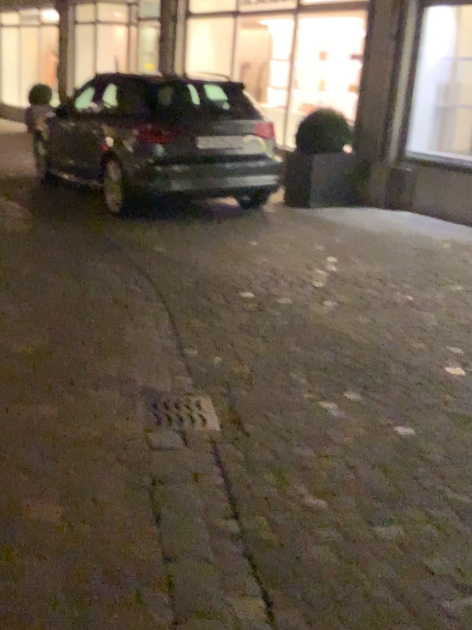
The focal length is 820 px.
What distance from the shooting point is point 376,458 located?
319 centimetres

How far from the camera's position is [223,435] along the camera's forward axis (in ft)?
11.0

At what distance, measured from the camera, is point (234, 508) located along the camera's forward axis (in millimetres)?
2762

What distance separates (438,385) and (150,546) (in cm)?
198

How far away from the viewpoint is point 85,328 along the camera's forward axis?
4.54 m

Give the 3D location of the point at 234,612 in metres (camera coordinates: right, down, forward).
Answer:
(0.00, 0.80, 2.21)

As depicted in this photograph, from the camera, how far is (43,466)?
2.91 m

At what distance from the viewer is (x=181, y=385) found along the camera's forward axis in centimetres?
386

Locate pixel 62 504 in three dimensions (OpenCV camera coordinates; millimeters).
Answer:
(-568, 621, 2657)

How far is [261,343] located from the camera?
4.52 meters

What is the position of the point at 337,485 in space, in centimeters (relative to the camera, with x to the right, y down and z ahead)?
(36, 61, 296)

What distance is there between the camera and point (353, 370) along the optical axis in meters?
4.15

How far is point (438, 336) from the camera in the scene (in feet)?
15.5
